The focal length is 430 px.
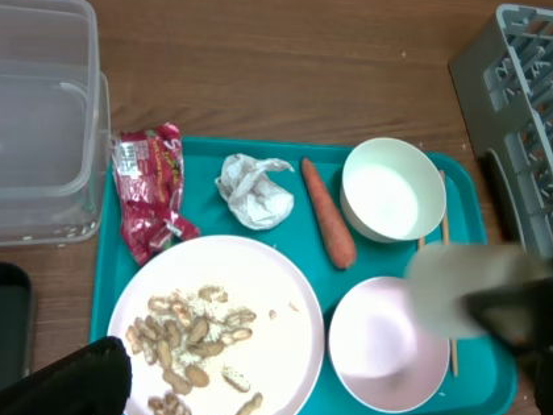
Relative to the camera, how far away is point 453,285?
0.27 metres

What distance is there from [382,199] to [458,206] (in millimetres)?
122

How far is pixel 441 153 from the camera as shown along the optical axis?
53.4cm

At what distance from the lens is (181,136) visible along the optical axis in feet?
1.56

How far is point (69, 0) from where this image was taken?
0.39m

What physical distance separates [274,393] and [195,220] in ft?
0.59

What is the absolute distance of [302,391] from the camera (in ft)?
1.27

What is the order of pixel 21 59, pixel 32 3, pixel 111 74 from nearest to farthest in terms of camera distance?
pixel 32 3, pixel 21 59, pixel 111 74

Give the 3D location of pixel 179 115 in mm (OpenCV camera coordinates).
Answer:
(-104, -101, 488)

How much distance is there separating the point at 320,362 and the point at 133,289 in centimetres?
18.0

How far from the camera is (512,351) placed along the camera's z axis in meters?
0.23

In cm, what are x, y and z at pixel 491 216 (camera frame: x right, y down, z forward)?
(27.3, 1.2, 51.1)

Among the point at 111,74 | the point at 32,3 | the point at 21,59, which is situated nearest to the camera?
the point at 32,3

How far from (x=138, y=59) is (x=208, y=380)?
353 millimetres

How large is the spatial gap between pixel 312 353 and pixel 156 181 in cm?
22.3

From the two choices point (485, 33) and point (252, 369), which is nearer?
point (252, 369)

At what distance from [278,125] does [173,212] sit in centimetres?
16.7

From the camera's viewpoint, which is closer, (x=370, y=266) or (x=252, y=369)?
(x=252, y=369)

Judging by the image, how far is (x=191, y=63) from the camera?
1.695ft

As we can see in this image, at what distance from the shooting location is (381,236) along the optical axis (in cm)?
42.5

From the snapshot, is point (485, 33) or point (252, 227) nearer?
point (252, 227)

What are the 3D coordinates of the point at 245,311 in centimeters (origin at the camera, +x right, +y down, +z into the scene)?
(-2.7, 9.6, 40.2)

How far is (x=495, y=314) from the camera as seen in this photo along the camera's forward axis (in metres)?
0.23
